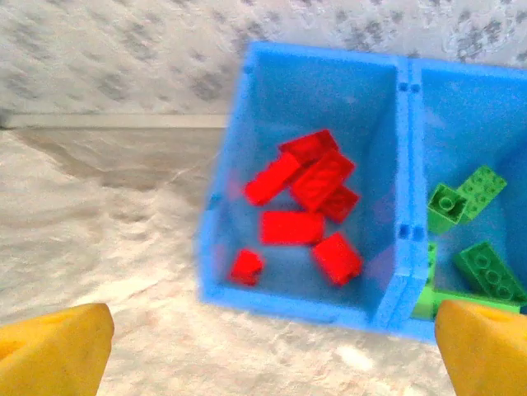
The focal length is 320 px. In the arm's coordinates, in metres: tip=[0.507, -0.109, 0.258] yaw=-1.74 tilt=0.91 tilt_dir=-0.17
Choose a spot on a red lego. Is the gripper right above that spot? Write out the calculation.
Red lego: at (281, 227)
Going straight down, the gripper lands at: (272, 346)
Error right in the picture ≈ 0.009 m
Error up in the picture ≈ 0.110 m
Picture right, in the arm's axes = (cos(yaw), sin(yaw)) = (cos(-1.74), sin(-1.74)) = (-0.168, -0.986)
Picture up, in the arm's axes = (-sin(yaw), cos(yaw)) = (0.986, -0.168)
Move = error right × picture right + error up × picture up = 0.009 × (-0.168, -0.986) + 0.110 × (0.986, -0.168) = (0.107, -0.027) m
Goal = tip + move = (0.507, -0.109) + (0.107, -0.027) = (0.614, -0.136) m
Distance to move = √(0.107² + (-0.027)²) = 0.110 m
Lined up (within 0.02 m)? 0.110 ≥ 0.02, so no
